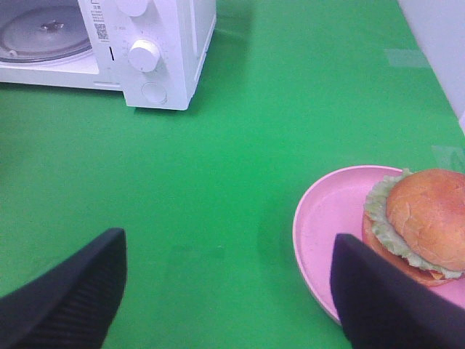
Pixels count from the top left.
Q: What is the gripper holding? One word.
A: Nothing
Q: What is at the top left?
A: A white toy microwave
Q: Does the burger at (425, 222) lie left or right of the jaws?
A: To bring the tool in line with the burger at (425, 222), nudge it right.
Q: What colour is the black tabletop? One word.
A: Green
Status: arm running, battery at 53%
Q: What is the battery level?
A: 53%
Q: Sideways move to line up with the round pink plate at (327, 219), please. Answer in millimeters.
A: Measured left/right from the fingertips, the round pink plate at (327, 219) sits 115 mm right.
